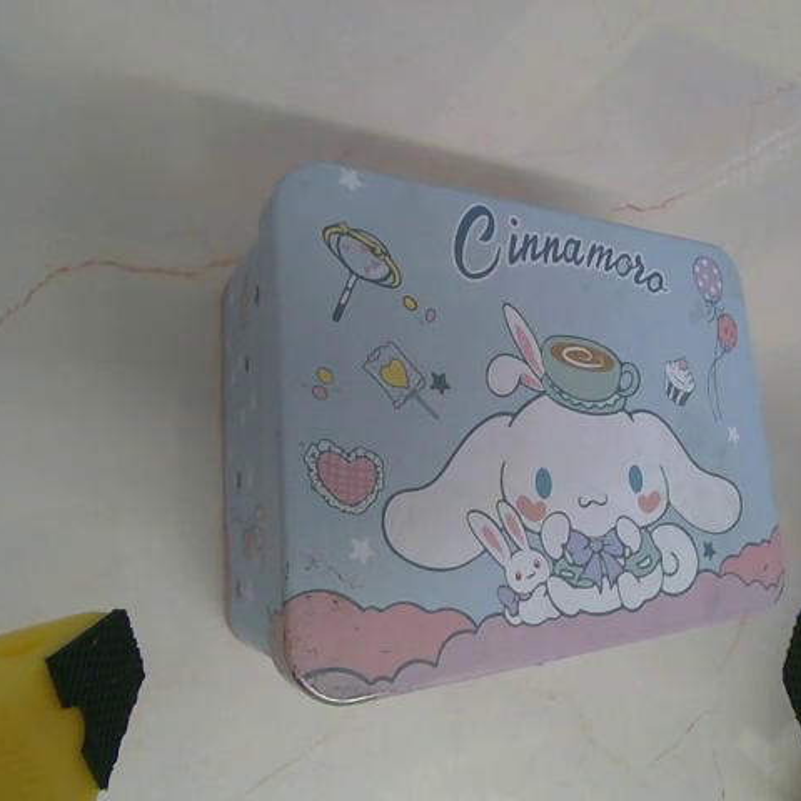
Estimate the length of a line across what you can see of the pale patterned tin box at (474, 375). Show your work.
Physical span ≈ 12.7 cm
Edges: (448, 191), (517, 666)
Apparent span = √((517 - 448)² + (666 - 191)²) = 480 px
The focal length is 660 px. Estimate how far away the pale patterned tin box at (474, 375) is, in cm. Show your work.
Depth = focal length × physical span / apparent span = 660 × 12.7 / 480 = 17.5 cm
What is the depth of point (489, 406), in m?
0.17
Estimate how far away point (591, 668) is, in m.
0.27
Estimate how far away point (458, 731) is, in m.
0.23
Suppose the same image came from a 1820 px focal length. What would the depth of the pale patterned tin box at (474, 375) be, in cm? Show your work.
Depth = focal length × physical span / apparent span = 1820 × 12.7 / 480 = 48.2 cm
